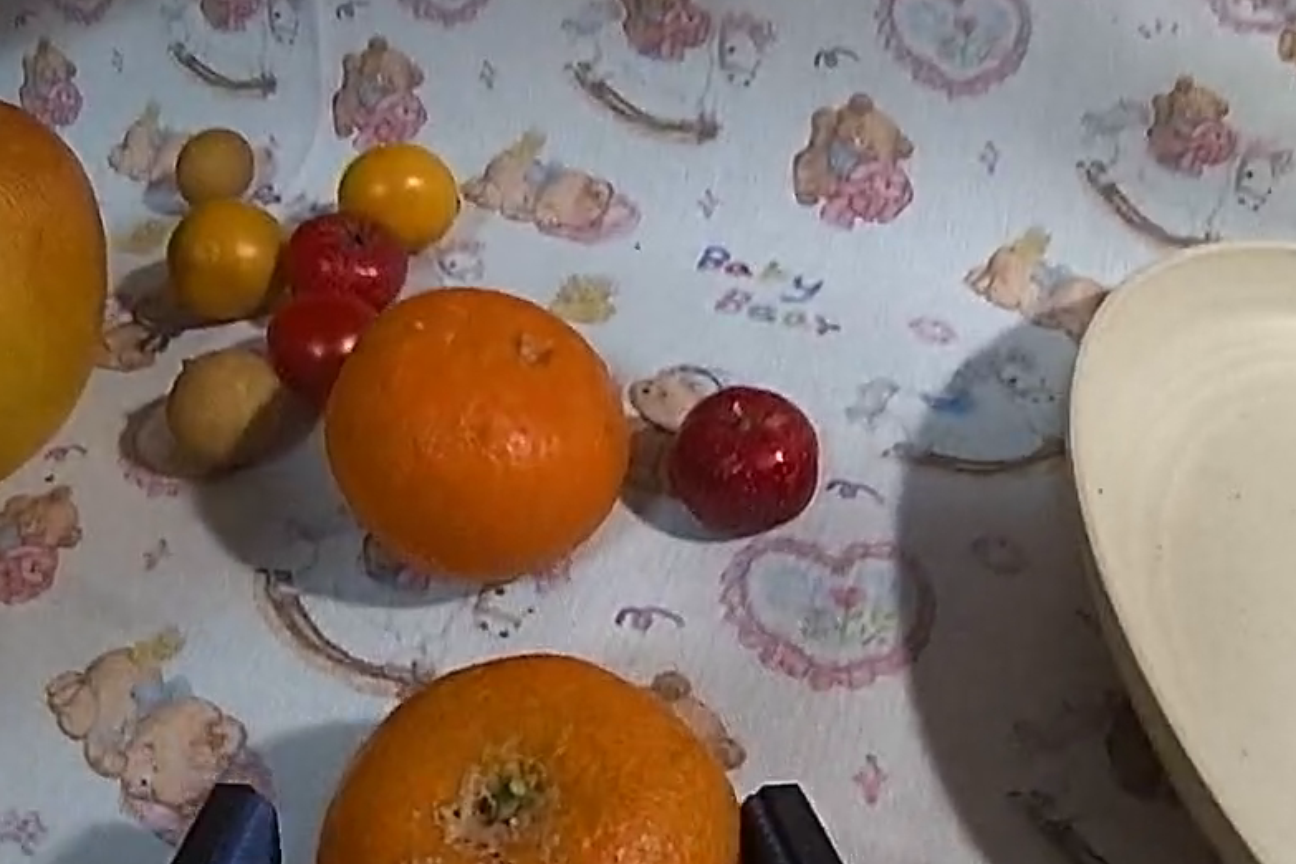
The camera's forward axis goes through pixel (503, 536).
**Taking the camera as the origin, where is the dimpled orange mandarin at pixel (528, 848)? Express it as x, y, z in centimeters along x right, y down, z forward.**
(0.2, 3.1, 10.1)

